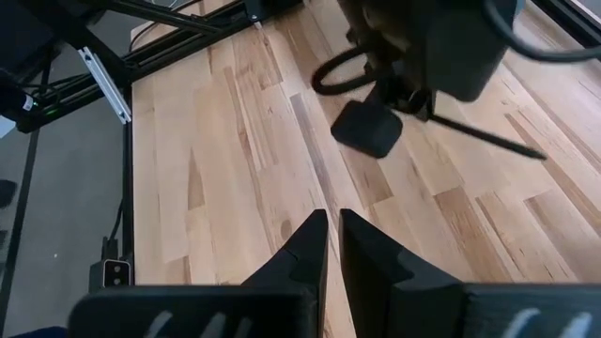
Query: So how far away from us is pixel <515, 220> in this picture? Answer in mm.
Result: Approximately 357 millimetres.
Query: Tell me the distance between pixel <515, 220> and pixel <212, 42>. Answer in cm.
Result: The distance is about 62.2 centimetres.
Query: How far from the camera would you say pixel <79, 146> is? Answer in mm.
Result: The camera is 1969 millimetres from pixel <79, 146>.
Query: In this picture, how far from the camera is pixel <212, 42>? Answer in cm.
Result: It's roughly 64.2 centimetres from the lens.
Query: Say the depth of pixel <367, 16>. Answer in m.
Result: Around 0.206 metres.
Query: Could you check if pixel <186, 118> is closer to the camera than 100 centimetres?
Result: yes
